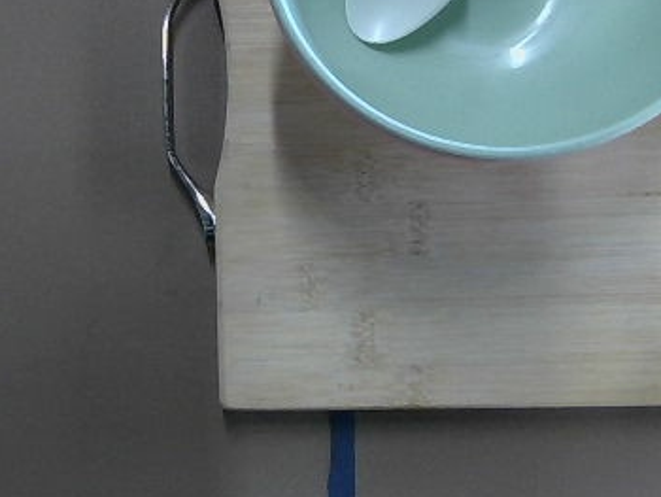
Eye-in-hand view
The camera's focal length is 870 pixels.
### point column 561, row 131 vs point column 288, row 301, which is further away
point column 288, row 301

### What is the depth value of point column 325, row 463?
~0.330 metres

### Is point column 44, row 471 nearer than 0.7 metres to the camera or not?
yes

